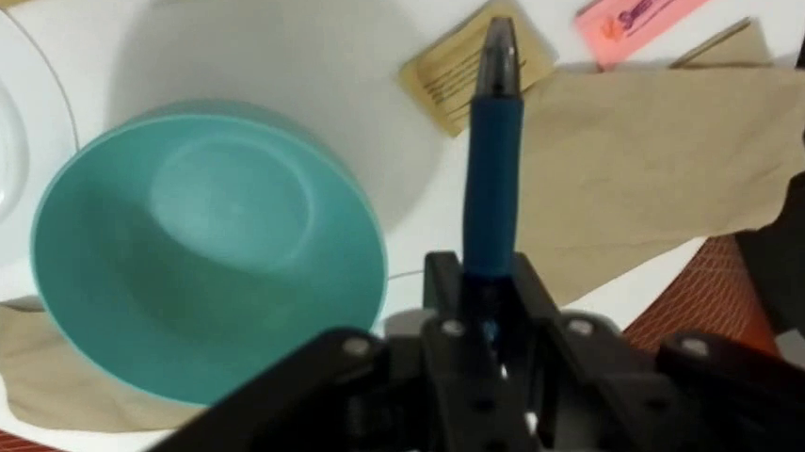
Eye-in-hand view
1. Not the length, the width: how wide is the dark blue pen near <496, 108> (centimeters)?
1.1 centimeters.
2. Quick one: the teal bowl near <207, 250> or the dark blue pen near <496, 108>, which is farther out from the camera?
The teal bowl.
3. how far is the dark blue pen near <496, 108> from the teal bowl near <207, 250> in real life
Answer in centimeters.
26.8 centimeters.
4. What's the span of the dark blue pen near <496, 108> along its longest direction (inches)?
2.3 inches.
